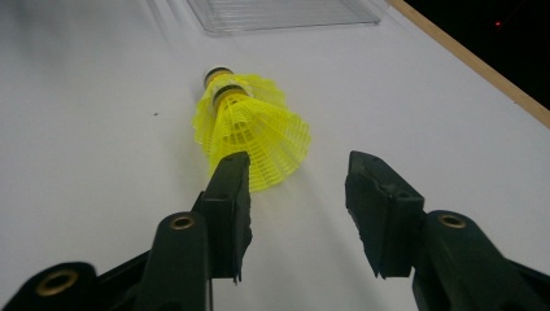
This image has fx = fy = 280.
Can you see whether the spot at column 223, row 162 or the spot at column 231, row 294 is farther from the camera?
spot at column 231, row 294
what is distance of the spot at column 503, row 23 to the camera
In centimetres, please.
154.6
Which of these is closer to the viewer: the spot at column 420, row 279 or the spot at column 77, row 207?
spot at column 420, row 279
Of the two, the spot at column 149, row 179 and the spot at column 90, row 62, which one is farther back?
spot at column 90, row 62
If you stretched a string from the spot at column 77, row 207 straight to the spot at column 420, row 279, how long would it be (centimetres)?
17.1
